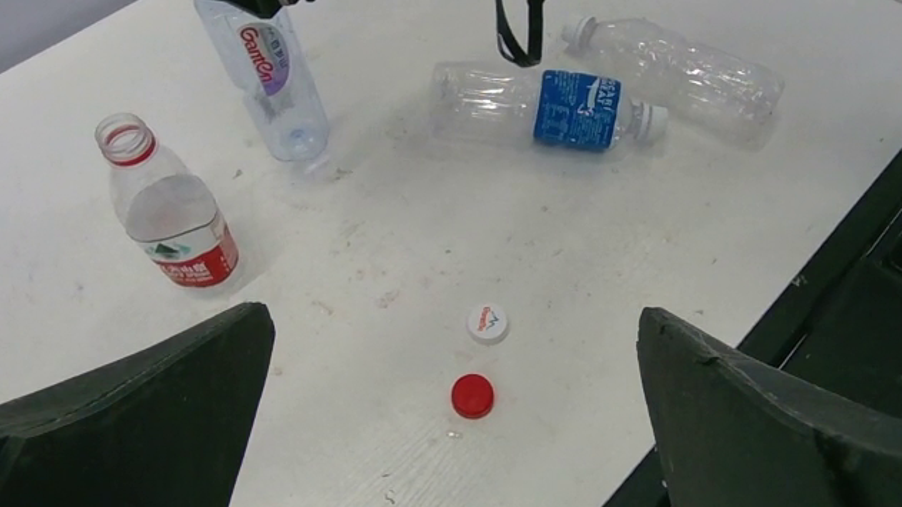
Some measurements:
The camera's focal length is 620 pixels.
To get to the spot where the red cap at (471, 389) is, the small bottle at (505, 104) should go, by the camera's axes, 3 cm left, 25 cm down and 14 cm back.
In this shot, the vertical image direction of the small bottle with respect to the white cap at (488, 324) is up.
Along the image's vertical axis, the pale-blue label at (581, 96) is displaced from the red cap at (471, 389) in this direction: up.
